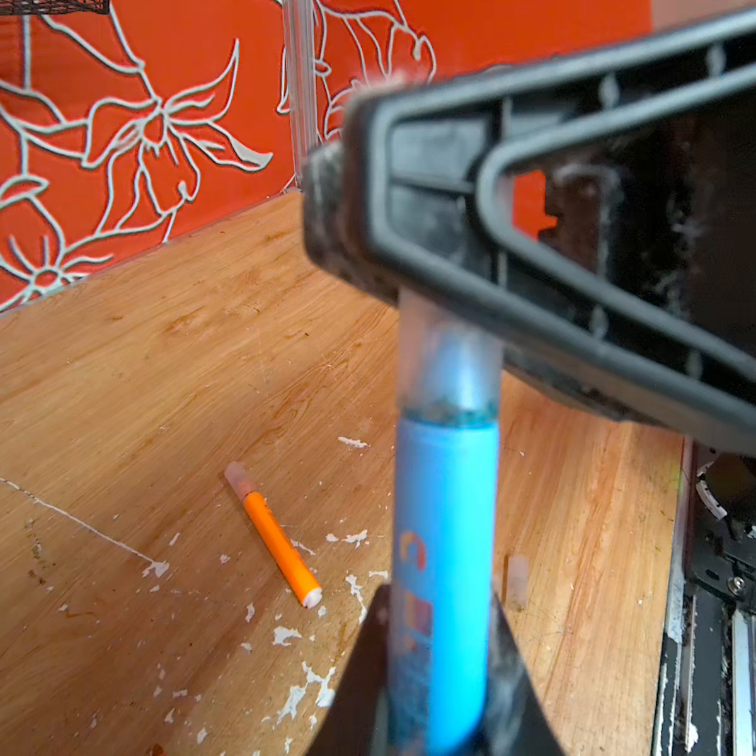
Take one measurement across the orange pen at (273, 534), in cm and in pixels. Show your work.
Physical span ≈ 13.5 cm
Edges: (231, 463), (316, 605)
Span in the image = √((316 - 231)² + (605 - 463)²) = 165 px
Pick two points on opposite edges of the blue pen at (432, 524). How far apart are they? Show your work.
Physical span ≈ 1.4 cm
Edges: (393, 523), (494, 527)
Span in the image = √((494 - 393)² + (527 - 523)²) = 101 px
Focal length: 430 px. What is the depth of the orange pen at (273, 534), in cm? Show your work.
Depth = focal length × physical span / span in the image = 430 × 13.5 / 165 = 35.2 cm
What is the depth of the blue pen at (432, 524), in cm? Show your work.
Depth = focal length × physical span / span in the image = 430 × 1.4 / 101 = 6.0 cm
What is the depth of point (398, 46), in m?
0.647
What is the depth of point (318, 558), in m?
0.331
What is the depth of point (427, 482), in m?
0.056
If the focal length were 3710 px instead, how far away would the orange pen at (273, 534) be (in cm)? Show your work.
Depth = focal length × physical span / span in the image = 3710 × 13.5 / 165 = 303.5 cm
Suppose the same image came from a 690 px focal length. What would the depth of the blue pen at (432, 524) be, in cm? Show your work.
Depth = focal length × physical span / span in the image = 690 × 1.4 / 101 = 9.6 cm
